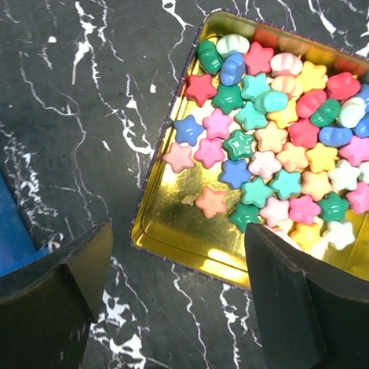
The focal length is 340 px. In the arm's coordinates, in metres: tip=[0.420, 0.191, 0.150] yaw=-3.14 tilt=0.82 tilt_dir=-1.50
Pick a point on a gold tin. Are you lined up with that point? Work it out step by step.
Gold tin: pixel (178, 223)
Spot straight below the gripper: (189, 203)
Error right in the image ≈ -0.008 m
Error up in the image ≈ -0.017 m
Image right, in the arm's axes = (cos(yaw), sin(yaw)) = (cos(-3.14), sin(-3.14)) = (-1.000, -0.002)
Image up, in the arm's axes = (-sin(yaw), cos(yaw)) = (0.002, -1.000)
Move = error right * image right + error up * image up = -0.008 * (-1.000, -0.002) + (-0.017) * (0.002, -1.000) = (0.008, 0.017) m
Goal = tip + move = (0.420, 0.191) + (0.008, 0.017) = (0.428, 0.208) m
Distance to move = sqrt(0.008^2 + 0.017^2) = 0.019 m
Lined up (within 0.02 m)? 0.019 < 0.02, so yes
